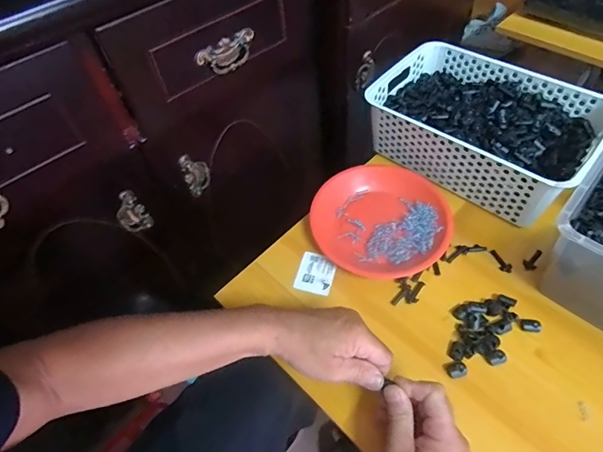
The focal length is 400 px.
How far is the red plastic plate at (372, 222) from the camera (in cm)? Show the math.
Opposite edges: (309, 222), (453, 222)
Real size ≈ 20.8 cm
Size in the image = 453 - 309 = 144 px
Depth = focal length × real size / size in the image = 400 × 20.8 / 144 = 57.8 cm
